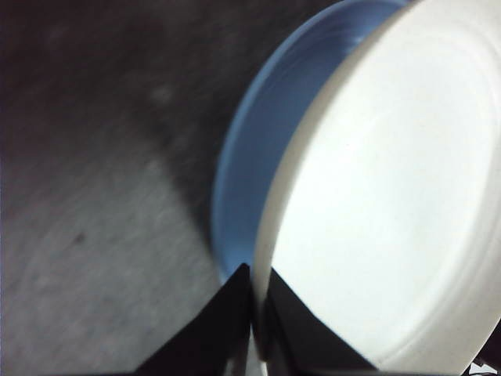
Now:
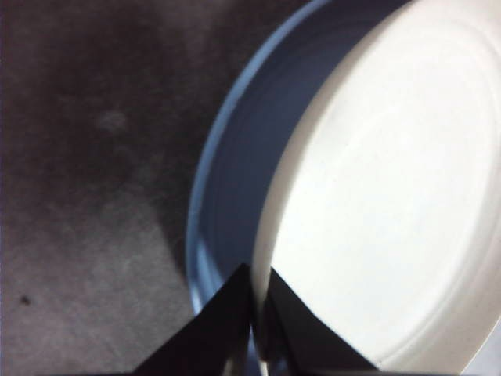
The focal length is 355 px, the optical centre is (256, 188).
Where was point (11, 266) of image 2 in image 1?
[72, 208]
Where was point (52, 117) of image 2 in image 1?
[117, 87]
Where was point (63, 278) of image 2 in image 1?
[111, 223]
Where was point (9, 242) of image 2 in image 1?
[73, 187]
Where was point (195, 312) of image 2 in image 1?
[210, 265]
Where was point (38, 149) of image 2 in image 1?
[104, 112]
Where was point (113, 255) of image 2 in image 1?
[151, 208]
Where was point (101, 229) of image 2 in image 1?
[144, 184]
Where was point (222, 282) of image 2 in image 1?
[234, 241]
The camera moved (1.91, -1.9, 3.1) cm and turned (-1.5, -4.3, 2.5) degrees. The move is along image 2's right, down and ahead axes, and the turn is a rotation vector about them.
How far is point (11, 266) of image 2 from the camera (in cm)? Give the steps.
Match in image 1: (72, 208)
Lens distortion: small
Corrected for the turn = (72, 208) rotated by (1.5, 4.3, -2.5) degrees = (106, 205)
Parallax in x = 106 − 11 = 95 px
Pixels from centre = 106 − 256 = -150 px
Depth = (focal length × move right − pixels from centre × move ahead) ÷ parallax = (355 × 1.91 − (-150) × 3.1) ÷ 95 = (678.05 − (-465)) ÷ 95 = 1143.05 ÷ 95 = 12.0 cm
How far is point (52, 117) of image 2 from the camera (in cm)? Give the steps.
Match in image 1: (117, 87)
Lens distortion: small
Corrected for the turn = (117, 87) rotated by (1.5, 4.3, -2.5) degrees = (142, 85)
Parallax in x = 142 − 52 = 90 px
Pixels from centre = 142 − 256 = -114 px
Depth = (focal length × move right − pixels from centre × move ahead) ÷ parallax = (355 × 1.91 − (-114) × 3.1) ÷ 90 = (678.05 − (-353.4)) ÷ 90 = 1031.45 ÷ 90 = 11.5 cm
